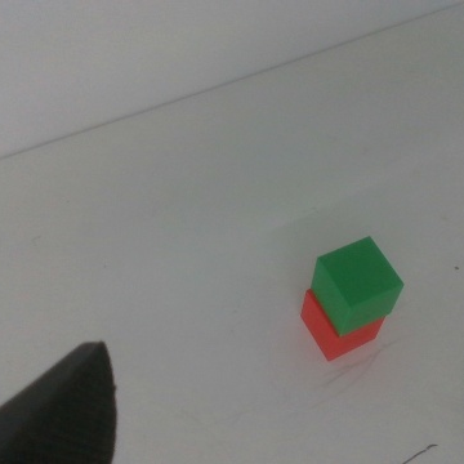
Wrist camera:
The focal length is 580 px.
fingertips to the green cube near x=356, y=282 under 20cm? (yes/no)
no
